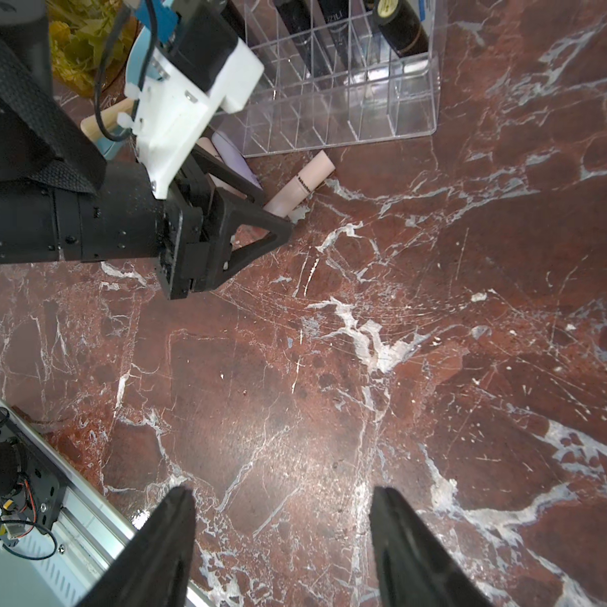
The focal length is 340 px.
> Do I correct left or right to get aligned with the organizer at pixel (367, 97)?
Right
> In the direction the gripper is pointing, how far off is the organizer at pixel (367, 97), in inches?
10in
